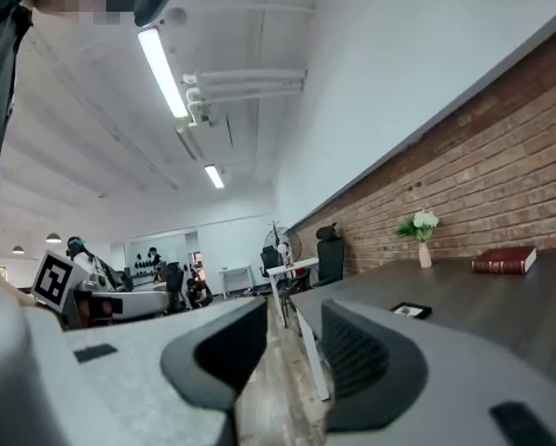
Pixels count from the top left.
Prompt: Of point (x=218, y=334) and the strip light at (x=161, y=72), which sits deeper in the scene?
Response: The strip light at (x=161, y=72).

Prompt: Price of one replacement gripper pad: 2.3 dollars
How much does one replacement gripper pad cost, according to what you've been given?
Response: One replacement gripper pad costs 2.3 dollars.

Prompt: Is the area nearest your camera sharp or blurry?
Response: Blurry

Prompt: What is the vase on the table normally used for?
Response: It is normally used for holding flowers.

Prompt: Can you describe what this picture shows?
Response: It shows a bright workspace with a high white ceiling, a brick wall, long tables and chairs, seen past dark gripper fingers.

